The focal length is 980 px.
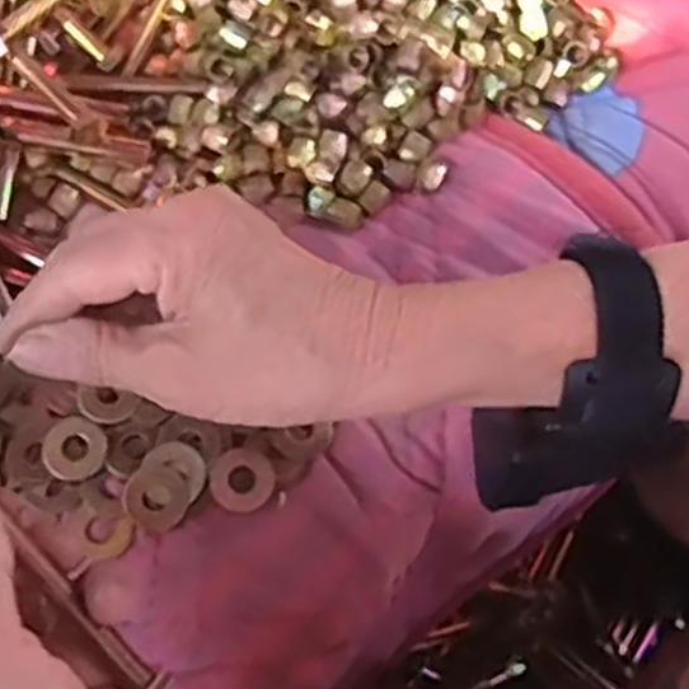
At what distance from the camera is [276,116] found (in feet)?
1.393

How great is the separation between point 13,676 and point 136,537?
0.435ft

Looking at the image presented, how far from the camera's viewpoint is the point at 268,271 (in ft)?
0.993

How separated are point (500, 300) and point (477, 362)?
0.070 ft

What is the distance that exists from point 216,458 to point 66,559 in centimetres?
9.2

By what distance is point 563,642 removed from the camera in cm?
74.0

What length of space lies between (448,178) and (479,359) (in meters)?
0.143

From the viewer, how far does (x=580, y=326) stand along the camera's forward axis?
304mm

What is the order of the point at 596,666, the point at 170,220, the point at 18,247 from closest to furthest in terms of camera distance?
the point at 170,220
the point at 18,247
the point at 596,666

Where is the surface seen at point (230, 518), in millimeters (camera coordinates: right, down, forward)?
(-43, 66, 374)

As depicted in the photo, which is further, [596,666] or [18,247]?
[596,666]

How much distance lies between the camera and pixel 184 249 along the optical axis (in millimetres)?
295

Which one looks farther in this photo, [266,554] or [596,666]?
[596,666]

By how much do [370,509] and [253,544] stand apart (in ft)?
0.154

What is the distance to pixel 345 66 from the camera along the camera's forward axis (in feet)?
1.404

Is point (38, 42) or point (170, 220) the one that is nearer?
point (170, 220)

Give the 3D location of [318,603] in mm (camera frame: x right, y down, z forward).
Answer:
(-10, 97, 372)

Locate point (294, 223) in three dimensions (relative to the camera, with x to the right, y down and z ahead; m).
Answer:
(-0.021, -0.051, 0.413)

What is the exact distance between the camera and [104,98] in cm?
43.0

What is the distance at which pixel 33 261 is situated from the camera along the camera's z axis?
16.19 inches

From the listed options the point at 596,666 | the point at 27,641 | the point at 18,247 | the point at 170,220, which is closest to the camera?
the point at 27,641

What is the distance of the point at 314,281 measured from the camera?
309 millimetres

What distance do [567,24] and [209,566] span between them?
0.292 meters
